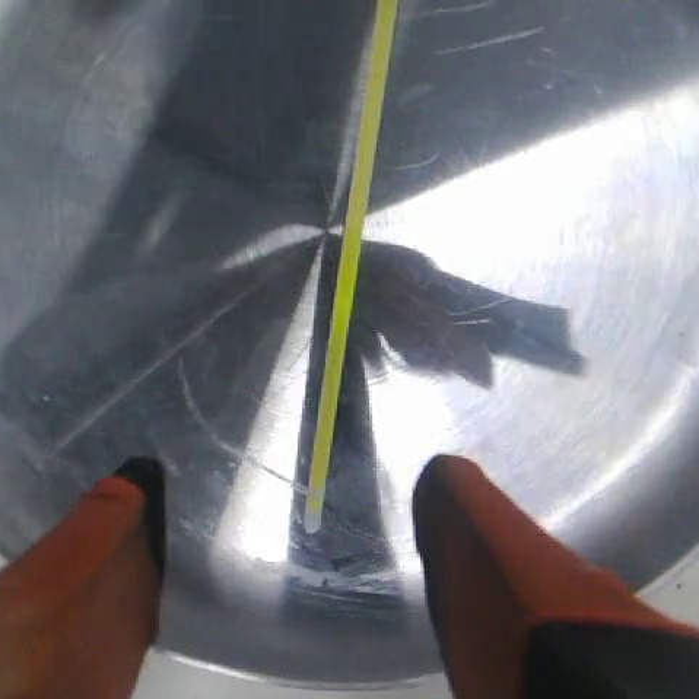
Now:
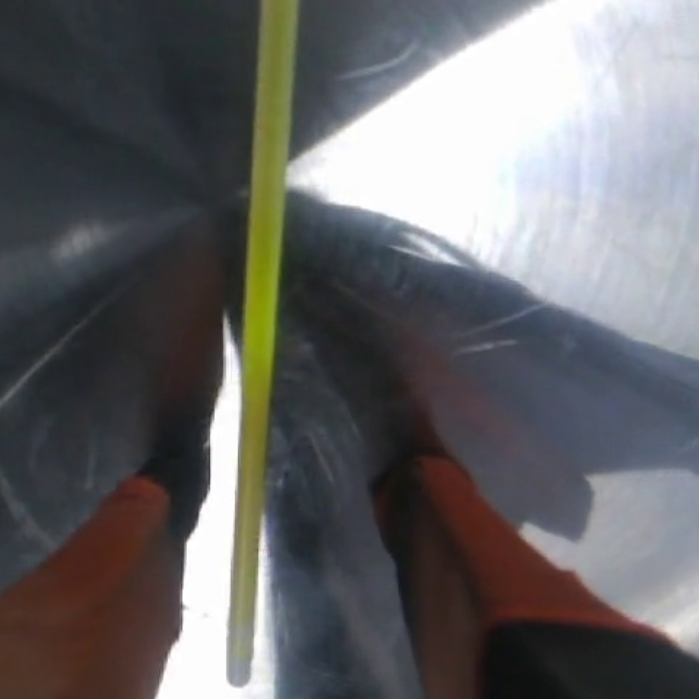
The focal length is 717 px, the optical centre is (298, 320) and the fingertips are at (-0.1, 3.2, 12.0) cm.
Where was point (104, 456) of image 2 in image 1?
[246, 374]
